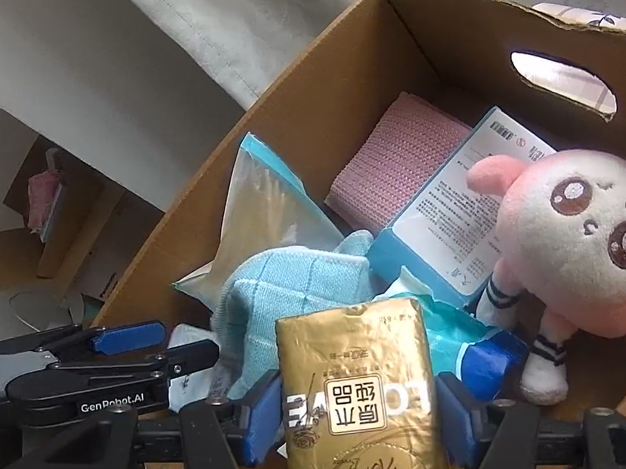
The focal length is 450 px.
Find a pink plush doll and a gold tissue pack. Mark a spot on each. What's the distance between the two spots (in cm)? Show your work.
Pink plush doll: pixel (589, 247), depth ≈ 17.5 cm
Gold tissue pack: pixel (359, 399), depth ≈ 11.8 cm
Offset across the image ≈ 11.0 cm
Depth offset = 17.5 − 11.8 = 5.7 cm
Straight-line distance = √(offset across the image² + depth offset²) = √(11.0² + 5.7²) = 12.4 cm
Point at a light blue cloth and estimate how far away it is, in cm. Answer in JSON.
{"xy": [291, 295], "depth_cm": 25.0}
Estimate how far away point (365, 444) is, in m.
0.114
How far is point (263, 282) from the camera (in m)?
0.255
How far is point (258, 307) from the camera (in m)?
0.249
